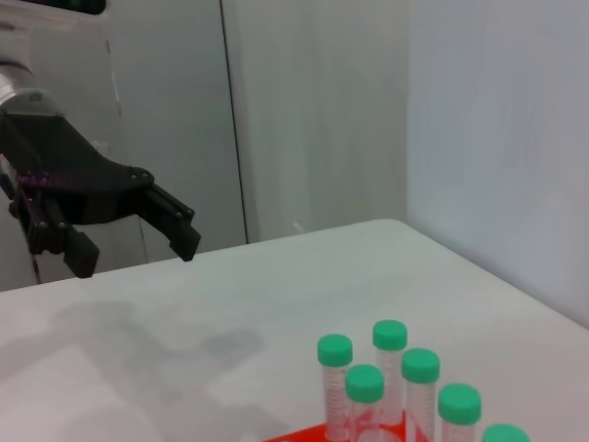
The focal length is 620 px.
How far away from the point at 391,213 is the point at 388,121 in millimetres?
169

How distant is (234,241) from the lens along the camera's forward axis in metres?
1.767

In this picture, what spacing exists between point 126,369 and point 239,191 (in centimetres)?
114.9

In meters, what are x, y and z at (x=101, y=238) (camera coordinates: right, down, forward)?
(-0.508, 0.046, 1.638)

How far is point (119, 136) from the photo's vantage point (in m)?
1.560

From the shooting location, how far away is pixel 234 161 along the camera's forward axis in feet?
5.523

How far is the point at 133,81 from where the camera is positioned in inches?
60.27

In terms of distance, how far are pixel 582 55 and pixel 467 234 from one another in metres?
0.268

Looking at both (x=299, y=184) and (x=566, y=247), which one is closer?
(x=566, y=247)

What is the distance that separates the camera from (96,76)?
4.922 ft

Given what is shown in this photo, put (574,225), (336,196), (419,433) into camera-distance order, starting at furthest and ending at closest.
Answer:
(336,196) → (574,225) → (419,433)

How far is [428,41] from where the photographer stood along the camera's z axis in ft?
2.462

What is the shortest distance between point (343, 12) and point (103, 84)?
67.2 centimetres

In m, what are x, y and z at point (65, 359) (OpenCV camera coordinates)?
(-0.225, 0.136, 0.614)

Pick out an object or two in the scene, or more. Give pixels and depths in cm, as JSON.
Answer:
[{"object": "tubes", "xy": [390, 356], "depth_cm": 37.5}]

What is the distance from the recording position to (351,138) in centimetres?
118.9

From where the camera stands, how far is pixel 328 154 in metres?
1.288

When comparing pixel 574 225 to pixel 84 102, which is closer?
pixel 574 225
